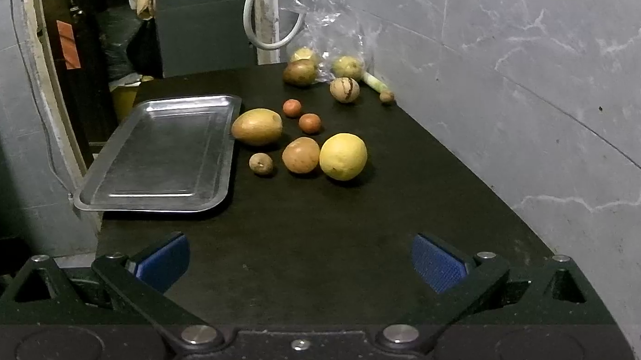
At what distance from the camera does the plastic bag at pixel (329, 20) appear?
25.2 inches

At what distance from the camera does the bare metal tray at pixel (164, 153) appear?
18.9 inches

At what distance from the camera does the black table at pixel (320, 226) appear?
14.2 inches

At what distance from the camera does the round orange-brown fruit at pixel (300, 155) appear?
16.4 inches

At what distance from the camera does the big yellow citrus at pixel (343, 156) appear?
15.6 inches

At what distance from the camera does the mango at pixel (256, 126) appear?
18.1 inches

